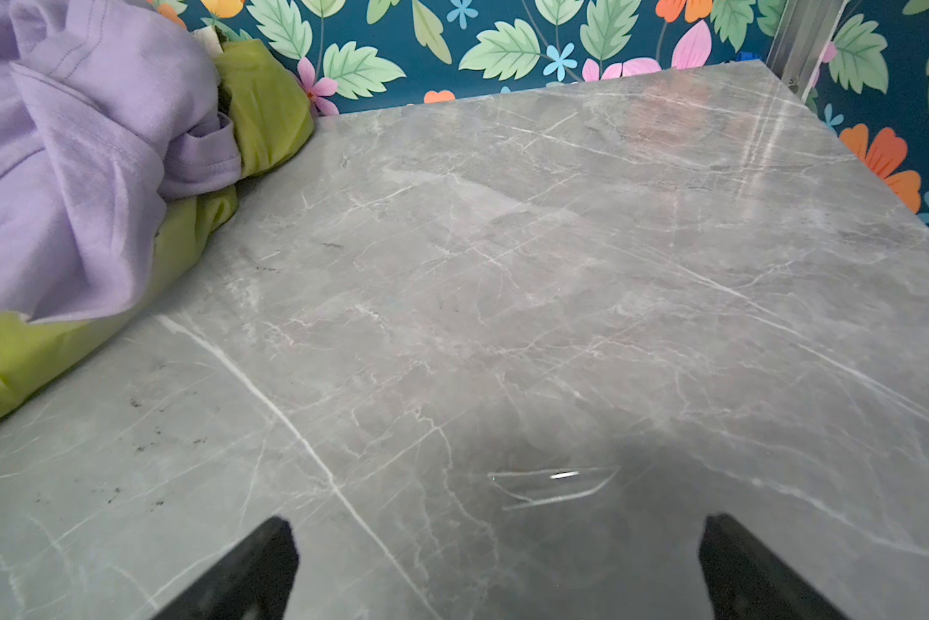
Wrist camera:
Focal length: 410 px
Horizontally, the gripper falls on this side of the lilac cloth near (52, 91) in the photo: right
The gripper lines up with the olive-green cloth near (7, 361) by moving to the left.
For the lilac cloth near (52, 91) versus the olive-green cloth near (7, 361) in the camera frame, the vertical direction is up.
